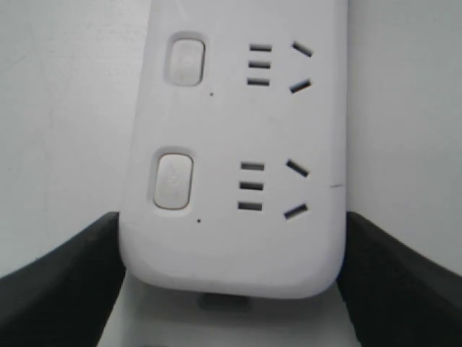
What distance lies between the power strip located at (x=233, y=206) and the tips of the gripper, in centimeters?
2 cm.
